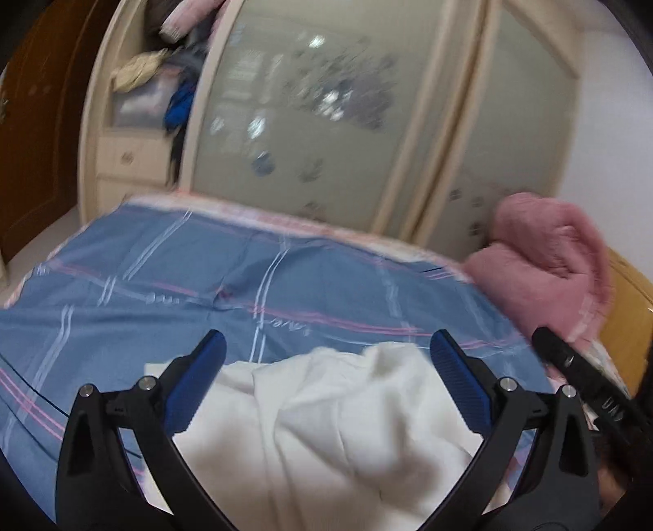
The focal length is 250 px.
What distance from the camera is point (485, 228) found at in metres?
1.076

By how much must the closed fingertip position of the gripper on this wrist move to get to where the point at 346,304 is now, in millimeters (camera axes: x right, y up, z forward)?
(39, -55, 385)

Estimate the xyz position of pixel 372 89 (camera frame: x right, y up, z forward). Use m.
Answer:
(0.162, 0.622, 0.749)

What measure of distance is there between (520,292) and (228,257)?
0.863 meters

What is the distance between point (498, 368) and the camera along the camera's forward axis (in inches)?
17.78

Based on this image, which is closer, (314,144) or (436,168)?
(314,144)

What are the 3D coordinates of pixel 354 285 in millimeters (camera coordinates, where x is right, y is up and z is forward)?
(63, -59, 592)

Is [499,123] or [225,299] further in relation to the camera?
[499,123]

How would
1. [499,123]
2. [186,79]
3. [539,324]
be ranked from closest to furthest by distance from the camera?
[539,324] → [186,79] → [499,123]

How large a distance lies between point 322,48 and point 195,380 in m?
0.987

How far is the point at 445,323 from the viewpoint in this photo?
574 millimetres

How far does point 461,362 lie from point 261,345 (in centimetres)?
30.6

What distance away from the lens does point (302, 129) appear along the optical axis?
801mm

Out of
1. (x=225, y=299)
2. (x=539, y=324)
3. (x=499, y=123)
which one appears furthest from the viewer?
(x=499, y=123)

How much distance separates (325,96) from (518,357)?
1.021m

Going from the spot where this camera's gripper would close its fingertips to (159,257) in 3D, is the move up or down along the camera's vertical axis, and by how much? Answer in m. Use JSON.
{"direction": "up", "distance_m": 0.043}

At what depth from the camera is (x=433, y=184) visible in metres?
0.977

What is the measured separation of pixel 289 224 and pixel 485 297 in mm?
731

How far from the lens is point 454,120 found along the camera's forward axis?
2.762 ft

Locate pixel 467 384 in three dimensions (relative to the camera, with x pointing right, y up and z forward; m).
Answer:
(0.051, -0.045, 0.073)

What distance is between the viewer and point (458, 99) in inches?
31.25

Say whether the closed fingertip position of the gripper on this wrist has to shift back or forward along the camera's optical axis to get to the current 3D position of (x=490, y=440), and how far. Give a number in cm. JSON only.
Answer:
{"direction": "back", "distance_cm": 8.8}

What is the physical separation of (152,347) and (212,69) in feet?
2.948

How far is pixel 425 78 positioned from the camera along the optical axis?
0.728 meters

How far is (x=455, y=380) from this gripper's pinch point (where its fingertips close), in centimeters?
7.1

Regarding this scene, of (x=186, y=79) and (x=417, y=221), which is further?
(x=417, y=221)

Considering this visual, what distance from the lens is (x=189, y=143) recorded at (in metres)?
0.747
